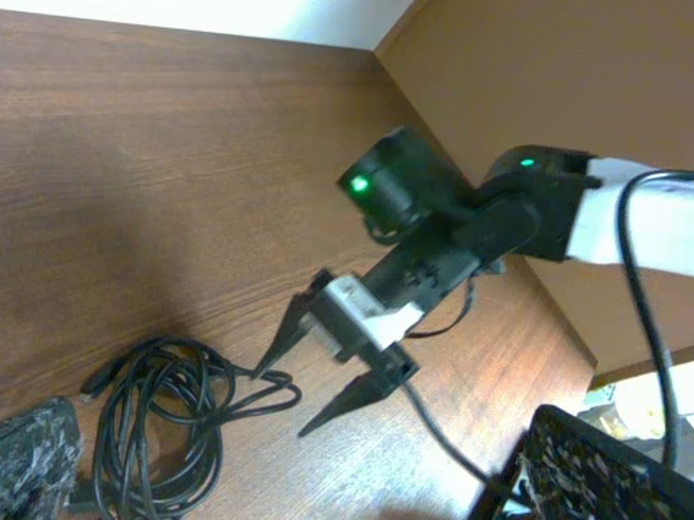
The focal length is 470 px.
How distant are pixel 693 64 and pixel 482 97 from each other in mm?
333

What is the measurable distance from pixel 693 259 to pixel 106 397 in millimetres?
409

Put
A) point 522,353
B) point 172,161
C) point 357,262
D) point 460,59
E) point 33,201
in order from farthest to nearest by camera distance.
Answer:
point 460,59 > point 522,353 > point 357,262 > point 172,161 > point 33,201

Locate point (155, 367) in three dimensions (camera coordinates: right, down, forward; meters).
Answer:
(-0.158, 0.089, 0.376)

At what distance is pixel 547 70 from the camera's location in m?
0.89

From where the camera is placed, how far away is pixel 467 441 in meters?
0.60

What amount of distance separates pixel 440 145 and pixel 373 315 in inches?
31.68

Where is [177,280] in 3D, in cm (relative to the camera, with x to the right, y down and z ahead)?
(-16.5, 2.0, 44.4)

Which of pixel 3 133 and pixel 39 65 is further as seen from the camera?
pixel 39 65

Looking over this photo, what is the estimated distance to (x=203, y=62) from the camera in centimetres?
64.2

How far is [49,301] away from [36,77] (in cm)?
25.4

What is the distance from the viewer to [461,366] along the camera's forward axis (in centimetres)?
66.9

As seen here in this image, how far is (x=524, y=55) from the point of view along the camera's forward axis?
35.48 inches

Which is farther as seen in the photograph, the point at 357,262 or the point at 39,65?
the point at 357,262

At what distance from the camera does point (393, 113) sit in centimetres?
96.2

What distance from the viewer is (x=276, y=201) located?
0.60m

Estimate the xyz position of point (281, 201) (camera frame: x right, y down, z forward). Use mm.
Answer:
(-85, -75, 600)

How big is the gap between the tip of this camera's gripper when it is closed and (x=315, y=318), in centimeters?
20.1

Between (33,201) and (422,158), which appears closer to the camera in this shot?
(422,158)

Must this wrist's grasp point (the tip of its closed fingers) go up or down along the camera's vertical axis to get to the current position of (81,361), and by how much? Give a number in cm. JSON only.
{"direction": "down", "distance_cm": 4.6}

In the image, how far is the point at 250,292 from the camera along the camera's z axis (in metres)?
0.49

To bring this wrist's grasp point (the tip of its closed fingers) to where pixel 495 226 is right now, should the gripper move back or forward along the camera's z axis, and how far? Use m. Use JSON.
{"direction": "forward", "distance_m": 0.212}

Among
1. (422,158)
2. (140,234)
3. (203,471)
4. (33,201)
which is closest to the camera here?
(422,158)

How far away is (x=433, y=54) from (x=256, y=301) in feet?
2.45

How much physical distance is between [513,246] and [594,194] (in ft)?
0.18

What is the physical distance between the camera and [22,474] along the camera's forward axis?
71 millimetres

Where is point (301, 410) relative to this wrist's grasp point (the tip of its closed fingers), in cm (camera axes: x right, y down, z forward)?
(-3.7, 11.6, 36.7)
